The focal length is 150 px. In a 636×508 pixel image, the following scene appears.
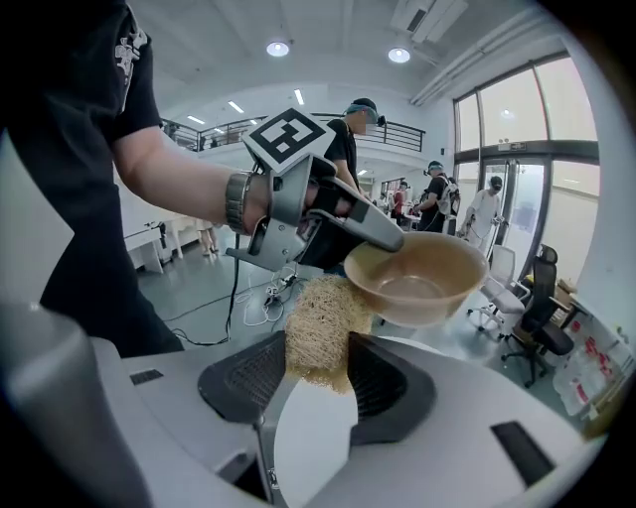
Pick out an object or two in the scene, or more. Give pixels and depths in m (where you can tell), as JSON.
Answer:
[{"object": "scrubber", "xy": [319, 328]}, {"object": "bowl", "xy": [417, 278], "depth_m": 0.148}]

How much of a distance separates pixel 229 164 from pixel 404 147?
17.294 ft

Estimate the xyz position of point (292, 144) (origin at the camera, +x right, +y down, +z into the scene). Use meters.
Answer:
(-0.020, -0.090, 0.101)

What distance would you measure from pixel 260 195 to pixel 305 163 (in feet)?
0.18

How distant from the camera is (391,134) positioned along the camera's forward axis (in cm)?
334.9

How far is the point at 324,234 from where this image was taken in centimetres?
15.3

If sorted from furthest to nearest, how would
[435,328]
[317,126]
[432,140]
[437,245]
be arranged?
[432,140] → [435,328] → [437,245] → [317,126]

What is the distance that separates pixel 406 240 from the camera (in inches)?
5.89

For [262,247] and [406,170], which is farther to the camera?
[406,170]

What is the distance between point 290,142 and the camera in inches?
3.99

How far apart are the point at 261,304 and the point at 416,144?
18.220 feet

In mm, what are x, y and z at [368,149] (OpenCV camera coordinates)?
(1391, -3037, 3530)

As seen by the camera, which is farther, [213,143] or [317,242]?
[213,143]

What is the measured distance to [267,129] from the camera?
0.10 metres

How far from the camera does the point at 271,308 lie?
4.694ft

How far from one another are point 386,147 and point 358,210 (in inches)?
190.91

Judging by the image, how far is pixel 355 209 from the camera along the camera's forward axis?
0.418 feet

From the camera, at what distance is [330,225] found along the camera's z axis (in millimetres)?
144
